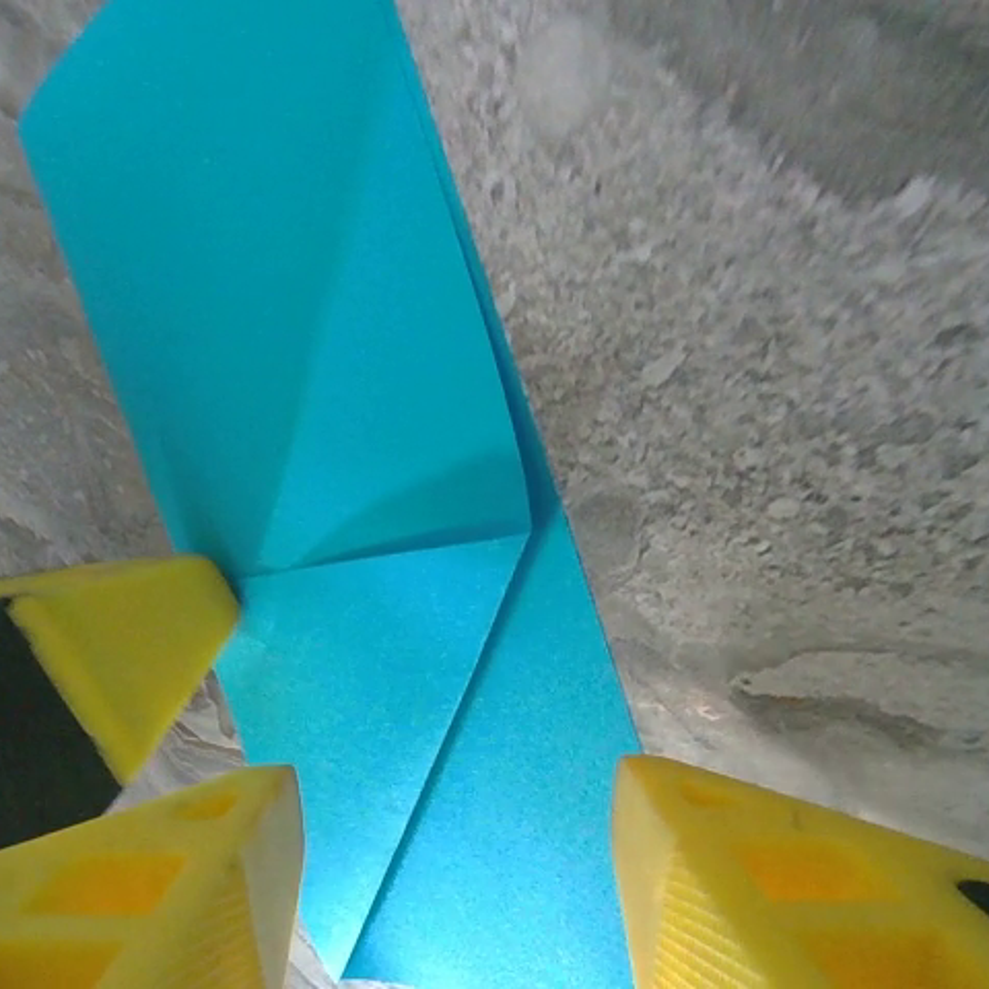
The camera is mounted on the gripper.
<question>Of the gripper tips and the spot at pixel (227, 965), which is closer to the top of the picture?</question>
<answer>The gripper tips are closer to the top edge than the spot at pixel (227, 965).</answer>
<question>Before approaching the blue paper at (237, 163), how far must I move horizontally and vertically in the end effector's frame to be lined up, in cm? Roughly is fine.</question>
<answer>It's 3 cm left and 7 cm up in the gripper's frame.</answer>
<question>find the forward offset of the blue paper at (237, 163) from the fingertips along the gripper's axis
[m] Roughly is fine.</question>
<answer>0.07 m or so.</answer>
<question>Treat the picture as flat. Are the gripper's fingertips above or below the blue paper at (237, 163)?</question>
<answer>The gripper's fingertips appear below the blue paper at (237, 163) in the picture.</answer>
